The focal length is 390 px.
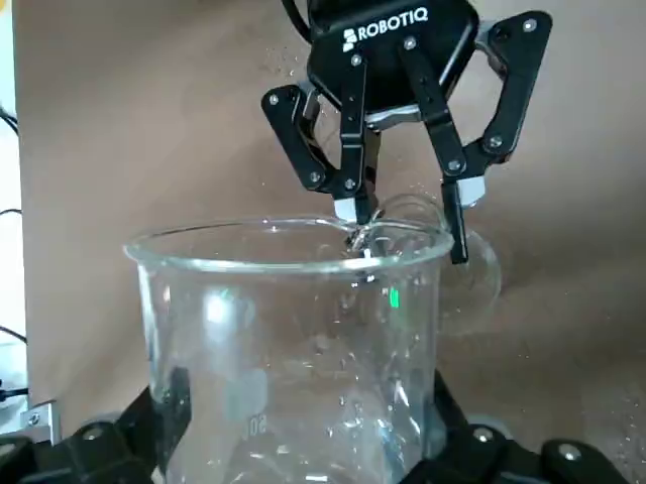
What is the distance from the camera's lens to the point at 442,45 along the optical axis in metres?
0.162

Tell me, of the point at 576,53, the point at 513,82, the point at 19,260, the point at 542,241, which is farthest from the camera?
the point at 19,260

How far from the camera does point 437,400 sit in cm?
11.6

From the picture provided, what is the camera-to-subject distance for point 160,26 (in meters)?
0.504

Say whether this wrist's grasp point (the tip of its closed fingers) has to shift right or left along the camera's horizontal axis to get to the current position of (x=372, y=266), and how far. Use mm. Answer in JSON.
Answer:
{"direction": "right", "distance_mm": 25}

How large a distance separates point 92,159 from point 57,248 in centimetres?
11.6

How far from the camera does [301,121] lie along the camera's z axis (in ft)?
0.627

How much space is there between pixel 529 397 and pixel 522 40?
0.250 meters

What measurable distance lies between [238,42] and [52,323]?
0.385m

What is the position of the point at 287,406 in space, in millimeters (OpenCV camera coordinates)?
(-16, 68, 166)

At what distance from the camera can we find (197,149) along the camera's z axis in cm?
43.7

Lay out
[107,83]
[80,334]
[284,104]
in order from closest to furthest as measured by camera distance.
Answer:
[284,104] → [80,334] → [107,83]

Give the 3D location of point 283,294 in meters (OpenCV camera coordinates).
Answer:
(-0.018, 0.020, 0.169)

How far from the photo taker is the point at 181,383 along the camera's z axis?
13.6cm

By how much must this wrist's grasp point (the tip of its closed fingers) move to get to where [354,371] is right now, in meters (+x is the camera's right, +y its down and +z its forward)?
(0.023, 0.009, 0.032)

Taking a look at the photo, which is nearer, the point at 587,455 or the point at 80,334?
the point at 587,455

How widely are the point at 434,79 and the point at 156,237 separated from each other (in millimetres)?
328

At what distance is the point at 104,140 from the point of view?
48.2cm

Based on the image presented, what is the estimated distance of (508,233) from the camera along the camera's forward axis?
1.062ft

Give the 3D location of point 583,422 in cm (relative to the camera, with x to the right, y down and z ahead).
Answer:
(18.6, 12.6, 27.8)

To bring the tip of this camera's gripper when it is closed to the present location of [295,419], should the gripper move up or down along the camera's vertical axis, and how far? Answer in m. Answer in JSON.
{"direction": "down", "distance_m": 0.023}

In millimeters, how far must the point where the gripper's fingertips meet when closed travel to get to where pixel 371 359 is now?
52

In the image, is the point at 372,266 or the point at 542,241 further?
the point at 542,241

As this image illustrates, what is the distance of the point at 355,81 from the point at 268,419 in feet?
0.496

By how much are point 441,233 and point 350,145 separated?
0.188 ft

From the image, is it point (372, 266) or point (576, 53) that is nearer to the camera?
point (372, 266)

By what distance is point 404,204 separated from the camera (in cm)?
35.5
